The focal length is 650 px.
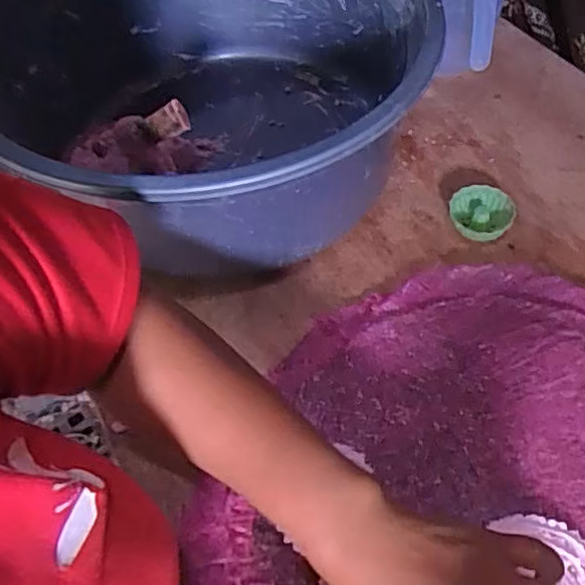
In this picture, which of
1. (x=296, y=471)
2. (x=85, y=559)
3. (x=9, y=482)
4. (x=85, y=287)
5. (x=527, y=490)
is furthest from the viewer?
(x=527, y=490)

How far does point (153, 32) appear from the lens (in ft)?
2.417

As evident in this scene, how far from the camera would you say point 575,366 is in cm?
50.4

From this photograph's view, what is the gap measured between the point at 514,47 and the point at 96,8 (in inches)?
19.76

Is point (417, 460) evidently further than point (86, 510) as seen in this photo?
Yes

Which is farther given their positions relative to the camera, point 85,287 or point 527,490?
point 527,490

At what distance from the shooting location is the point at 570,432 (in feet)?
1.568

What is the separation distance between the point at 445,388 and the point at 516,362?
62 mm

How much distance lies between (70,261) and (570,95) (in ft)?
2.032

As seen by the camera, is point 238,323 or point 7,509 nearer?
point 7,509

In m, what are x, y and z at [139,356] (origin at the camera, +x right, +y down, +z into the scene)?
(-0.090, 0.037, 0.412)

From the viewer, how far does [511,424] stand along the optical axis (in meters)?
0.490

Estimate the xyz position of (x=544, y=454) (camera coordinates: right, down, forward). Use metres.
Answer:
(0.186, 0.119, 0.473)

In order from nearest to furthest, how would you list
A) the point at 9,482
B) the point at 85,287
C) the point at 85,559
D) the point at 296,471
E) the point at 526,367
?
the point at 9,482 < the point at 85,559 < the point at 85,287 < the point at 296,471 < the point at 526,367

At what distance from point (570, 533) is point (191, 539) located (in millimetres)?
257

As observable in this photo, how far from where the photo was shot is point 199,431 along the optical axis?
41.1 cm

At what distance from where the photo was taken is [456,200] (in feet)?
2.019

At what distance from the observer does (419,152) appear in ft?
2.256

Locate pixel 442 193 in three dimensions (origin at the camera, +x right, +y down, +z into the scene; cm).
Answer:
(15.5, -10.2, 64.4)

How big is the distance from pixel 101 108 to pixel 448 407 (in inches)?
19.46

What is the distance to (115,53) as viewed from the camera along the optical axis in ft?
2.329

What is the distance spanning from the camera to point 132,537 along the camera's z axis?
332mm

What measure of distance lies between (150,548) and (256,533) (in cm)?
14.0
